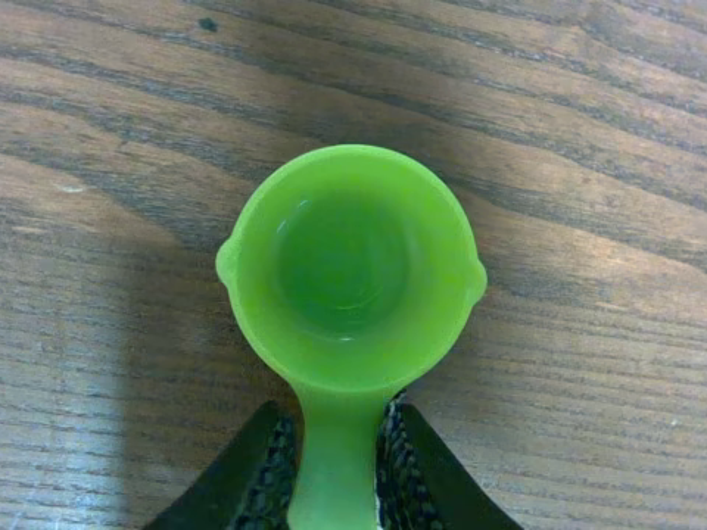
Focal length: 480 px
### I want to know how far the scoop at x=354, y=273 is from the camera. Tell me briefly.
97 mm from the camera.

### What is the lateral distance, with direction, from the gripper tips to the scoop? Tell me briefly.
For the scoop: 4 mm right.

